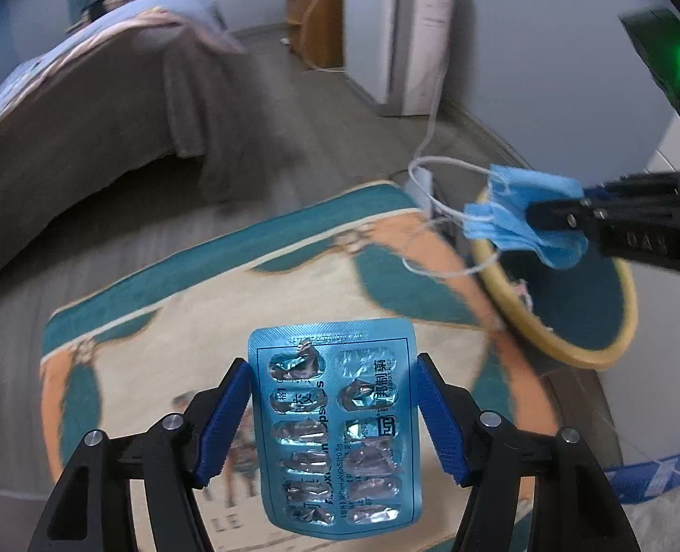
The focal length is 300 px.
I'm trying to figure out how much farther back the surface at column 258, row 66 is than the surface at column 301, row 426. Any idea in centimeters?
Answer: 123.4 centimetres.
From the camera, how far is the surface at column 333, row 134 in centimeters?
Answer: 84.6 centimetres.
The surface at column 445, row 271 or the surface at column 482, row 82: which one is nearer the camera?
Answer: The surface at column 445, row 271.
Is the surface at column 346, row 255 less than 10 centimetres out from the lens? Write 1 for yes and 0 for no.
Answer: 0
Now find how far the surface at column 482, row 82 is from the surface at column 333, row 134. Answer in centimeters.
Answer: 53.0 centimetres.
